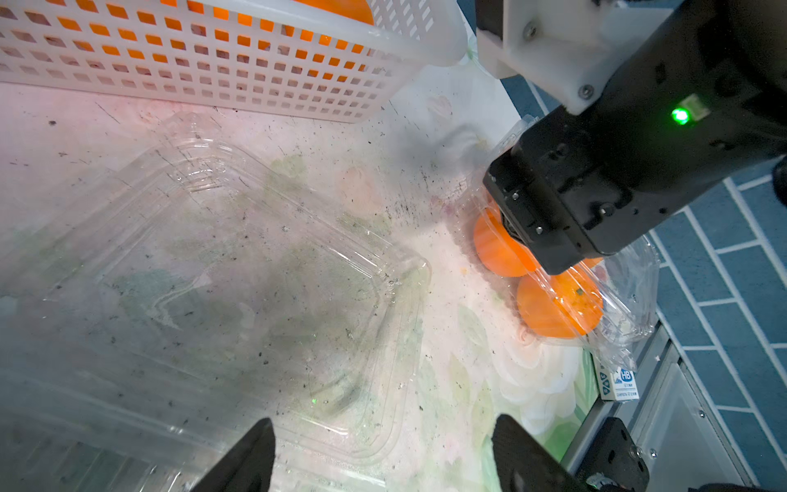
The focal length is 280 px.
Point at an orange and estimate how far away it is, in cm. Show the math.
Location: (504, 255)
Opposite edges: (476, 223), (522, 275)
Apparent size = √((522 - 476)² + (275 - 223)²) = 69 px
Real size ≈ 6.2 cm
Depth = focal length · real size / apparent size = 280 · 6.2 / 69 = 25.2 cm
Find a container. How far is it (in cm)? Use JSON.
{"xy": [206, 304], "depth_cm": 17.3}
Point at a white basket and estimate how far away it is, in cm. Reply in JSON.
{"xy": [280, 57], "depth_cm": 17.3}
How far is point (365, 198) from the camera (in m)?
0.245
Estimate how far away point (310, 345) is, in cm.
19.3
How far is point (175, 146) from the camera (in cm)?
18.9
